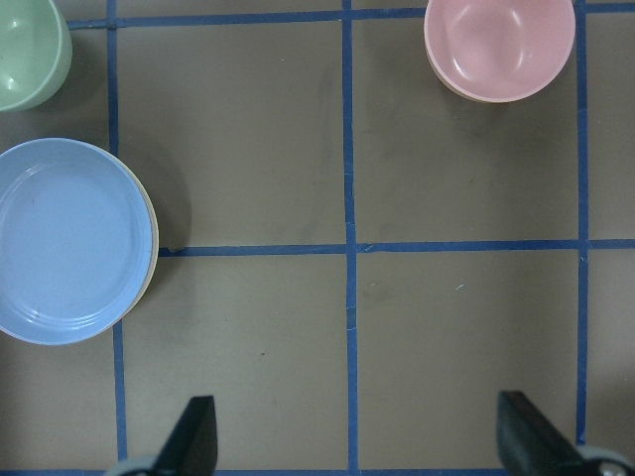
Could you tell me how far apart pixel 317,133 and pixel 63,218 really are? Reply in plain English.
A straight line from pixel 317,133 to pixel 63,218 would be 27.7 cm long.
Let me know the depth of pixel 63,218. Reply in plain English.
Judging by eye, pixel 63,218 is 47.5 cm from the camera.
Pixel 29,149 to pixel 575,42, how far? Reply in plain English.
Between pixel 29,149 and pixel 575,42, the distance is 56.2 cm.
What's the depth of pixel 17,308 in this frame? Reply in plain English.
The camera depth at pixel 17,308 is 46.6 cm.
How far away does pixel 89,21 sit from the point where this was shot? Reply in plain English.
The camera is separated from pixel 89,21 by 47.9 cm.
